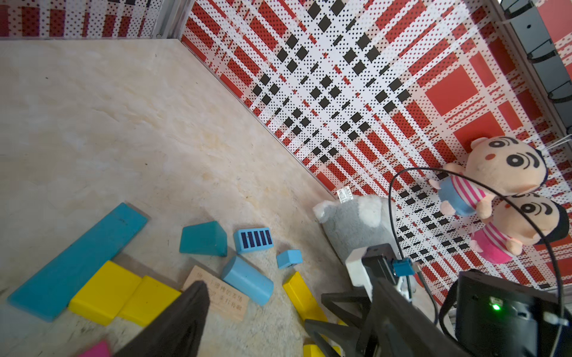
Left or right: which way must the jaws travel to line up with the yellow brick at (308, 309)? That's right.
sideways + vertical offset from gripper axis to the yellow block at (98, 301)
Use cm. You'd move 14cm to the left and 5cm down.
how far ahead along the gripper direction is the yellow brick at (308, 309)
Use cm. Approximately 11cm.
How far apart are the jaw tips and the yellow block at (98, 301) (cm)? That's about 15cm.
